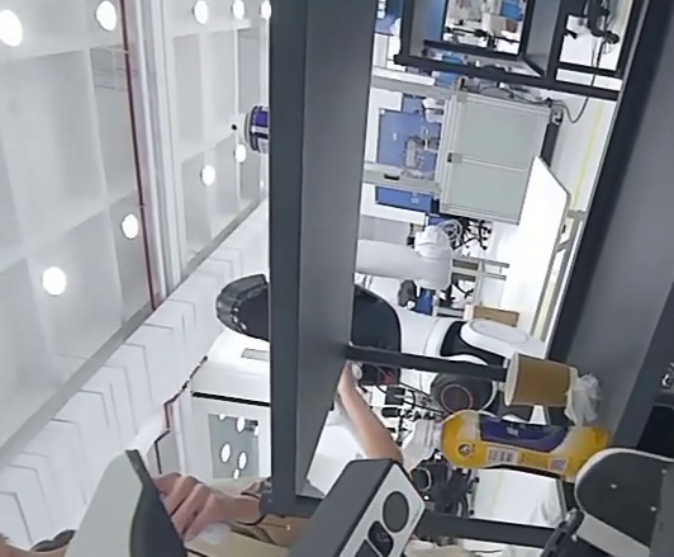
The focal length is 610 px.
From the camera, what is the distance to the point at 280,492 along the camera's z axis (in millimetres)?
605

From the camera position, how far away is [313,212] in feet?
1.72

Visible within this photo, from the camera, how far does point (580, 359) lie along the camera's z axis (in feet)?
2.35

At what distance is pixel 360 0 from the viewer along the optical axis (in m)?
0.59

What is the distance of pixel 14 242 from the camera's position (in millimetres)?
4769

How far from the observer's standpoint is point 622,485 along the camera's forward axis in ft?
0.70

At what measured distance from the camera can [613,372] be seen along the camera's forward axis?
1.905 ft

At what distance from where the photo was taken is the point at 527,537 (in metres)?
0.59

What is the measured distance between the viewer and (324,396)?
69.5 cm
